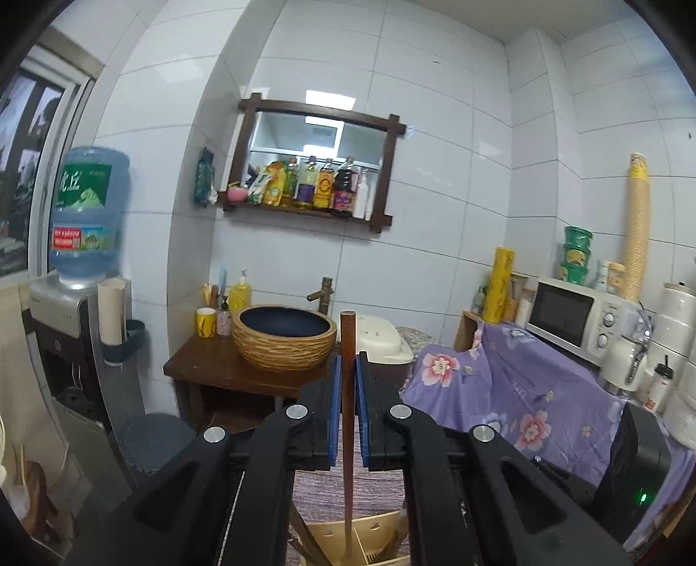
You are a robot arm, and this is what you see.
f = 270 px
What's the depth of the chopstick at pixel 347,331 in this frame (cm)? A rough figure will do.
12
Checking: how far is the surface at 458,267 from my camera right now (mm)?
1287
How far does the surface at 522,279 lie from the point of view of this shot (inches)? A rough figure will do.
42
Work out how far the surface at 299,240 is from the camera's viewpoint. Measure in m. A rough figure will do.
1.15
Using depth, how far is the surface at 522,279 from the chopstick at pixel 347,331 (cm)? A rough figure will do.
126
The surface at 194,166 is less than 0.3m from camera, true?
nope
